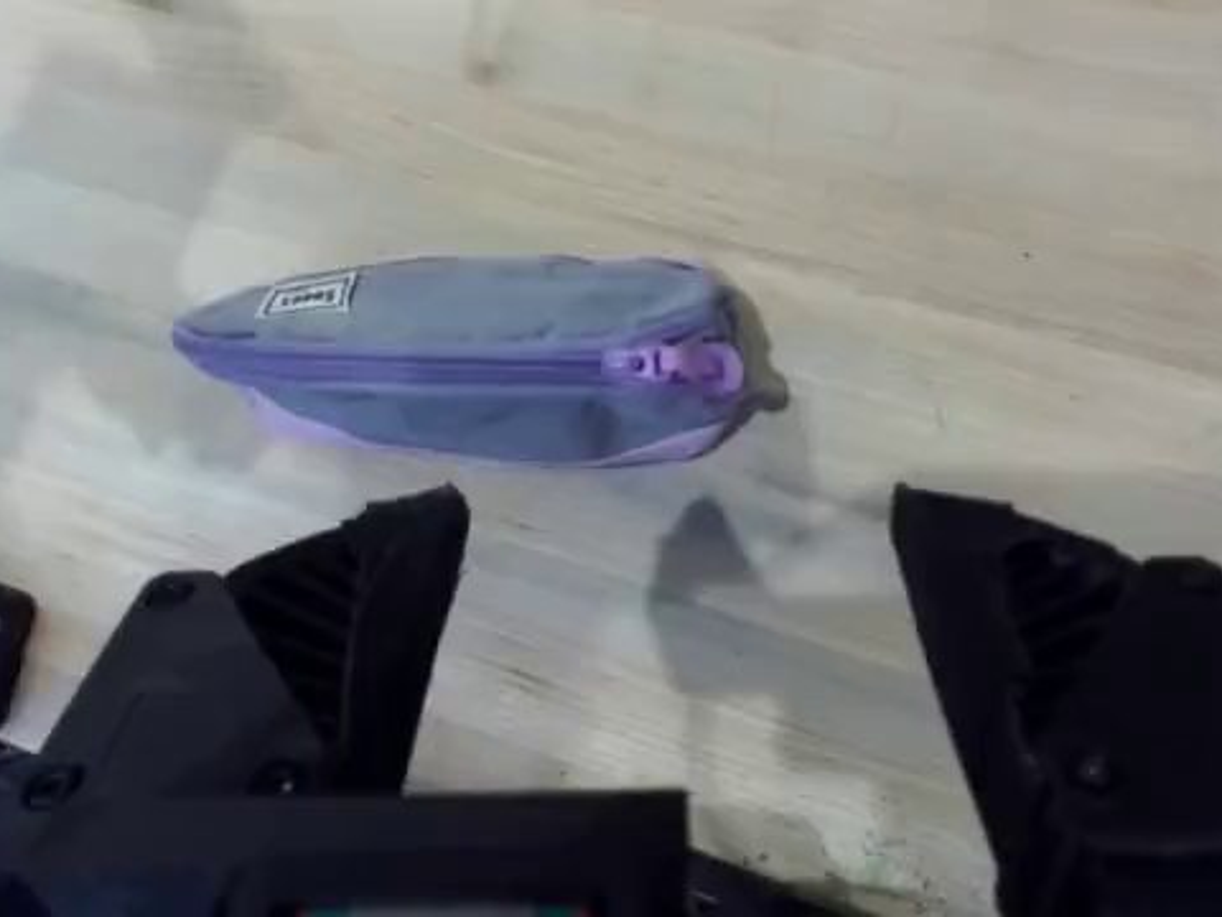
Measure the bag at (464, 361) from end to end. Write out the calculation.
Physical span ≈ 20.1 cm
Edge pixels: (194, 361), (742, 361)
Apparent span = 742 - 194 = 548 px
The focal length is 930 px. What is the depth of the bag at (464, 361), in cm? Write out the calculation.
Distance from the camera = focal length × physical span / apparent span = 930 × 20.1 / 548 = 34.1 cm
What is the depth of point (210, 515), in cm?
43.1
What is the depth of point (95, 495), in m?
0.442
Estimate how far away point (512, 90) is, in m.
0.414
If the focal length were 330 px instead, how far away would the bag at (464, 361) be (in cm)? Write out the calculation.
Distance from the camera = focal length × physical span / apparent span = 330 × 20.1 / 548 = 12.1 cm
